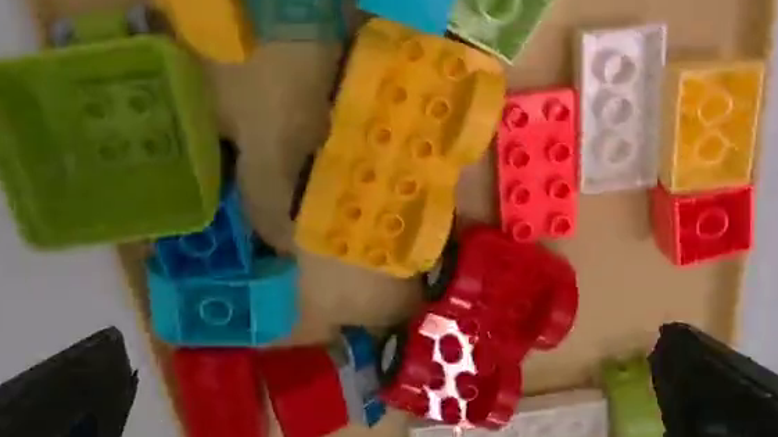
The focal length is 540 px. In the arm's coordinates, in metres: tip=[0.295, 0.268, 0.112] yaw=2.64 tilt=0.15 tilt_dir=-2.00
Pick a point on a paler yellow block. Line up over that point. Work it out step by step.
Paler yellow block: at (418, 106)
Where the gripper would land: (396, 162)
Offset right in the picture ≈ 0.008 m
Offset up in the picture ≈ 0.021 m
Picture right, in the arm's axes = (cos(yaw), sin(yaw)) = (cos(2.64), sin(2.64)) = (-0.877, 0.481)
Picture up, in the arm's axes = (-sin(yaw), cos(yaw)) = (-0.481, -0.877)
Move = offset right · picture right + offset up · picture up = 0.008 · (-0.877, 0.481) + 0.021 · (-0.481, -0.877) = (-0.017, -0.015) m
New position = tip + move = (0.295, 0.268) + (-0.017, -0.015) = (0.278, 0.253) m
Length of the move = √((-0.017)² + (-0.015)²) = 0.023 m
Lined up before moving (within 0.02 m)? 0.023 ≥ 0.02, so no
